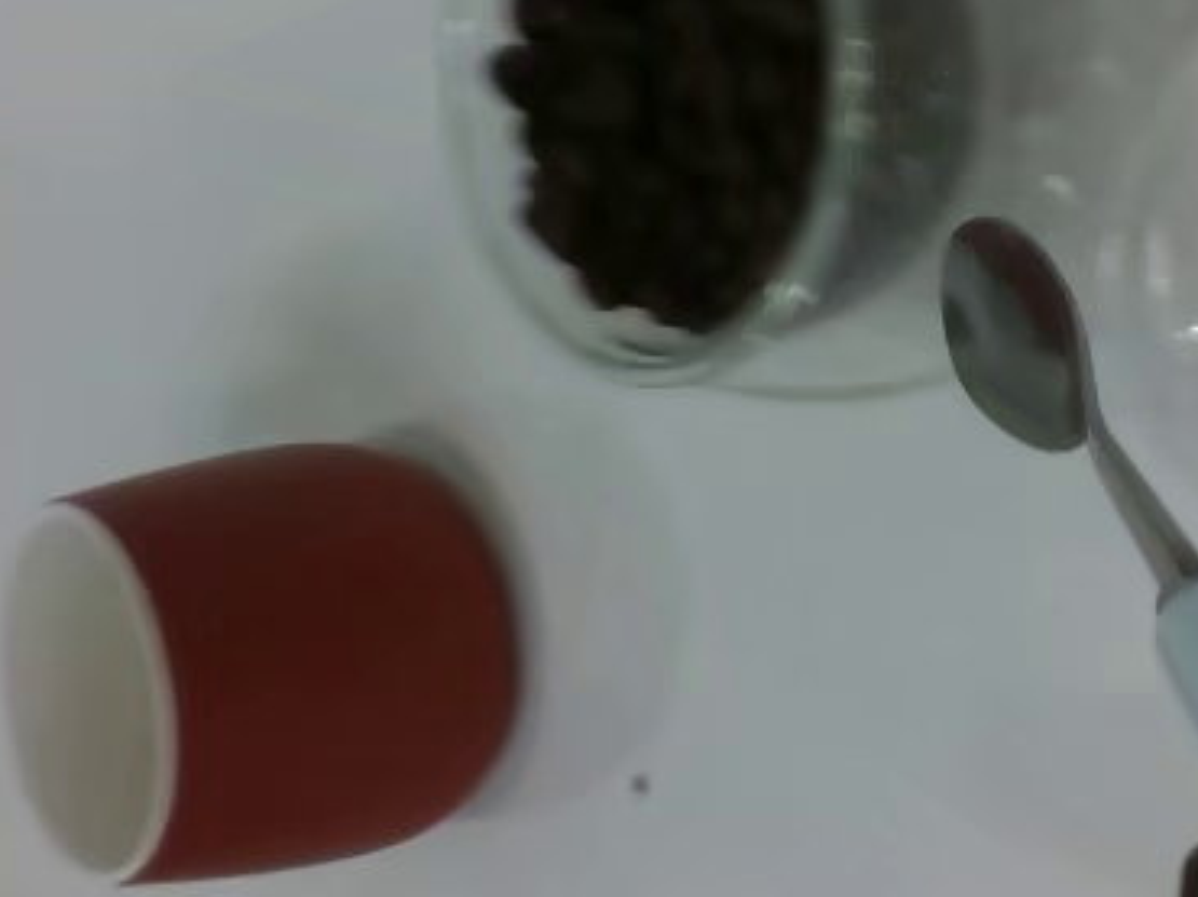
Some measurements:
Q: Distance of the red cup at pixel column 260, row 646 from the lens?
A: I'd say 15.4 in.
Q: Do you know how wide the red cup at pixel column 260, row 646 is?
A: 4.4 in or so.
